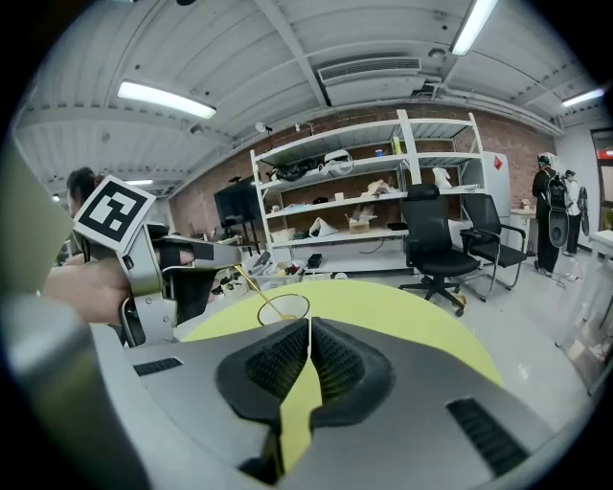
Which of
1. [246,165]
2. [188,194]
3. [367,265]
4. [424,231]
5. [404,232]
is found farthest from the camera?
[188,194]

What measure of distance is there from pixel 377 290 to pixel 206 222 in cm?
473.4

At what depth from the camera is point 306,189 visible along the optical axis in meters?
2.626

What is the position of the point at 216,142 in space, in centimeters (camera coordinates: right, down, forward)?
(-204.2, -235.3, 251.2)

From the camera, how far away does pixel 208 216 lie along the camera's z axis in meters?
3.683

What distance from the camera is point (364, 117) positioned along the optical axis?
199.2 centimetres

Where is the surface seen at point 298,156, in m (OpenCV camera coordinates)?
(-0.169, -1.578, 2.282)

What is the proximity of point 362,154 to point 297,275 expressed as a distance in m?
2.260

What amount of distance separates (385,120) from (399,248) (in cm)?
231.9

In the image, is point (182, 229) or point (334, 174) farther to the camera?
point (182, 229)

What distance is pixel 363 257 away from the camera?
232.0cm

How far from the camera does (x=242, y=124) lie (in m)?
2.470

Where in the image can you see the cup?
[287,299]

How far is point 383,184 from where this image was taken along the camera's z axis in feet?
5.954

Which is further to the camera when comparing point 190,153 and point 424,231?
point 190,153

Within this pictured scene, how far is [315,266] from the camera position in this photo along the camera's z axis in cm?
221.9

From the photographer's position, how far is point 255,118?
2359mm

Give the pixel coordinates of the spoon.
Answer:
(259,291)

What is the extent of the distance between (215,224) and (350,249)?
3.615 m
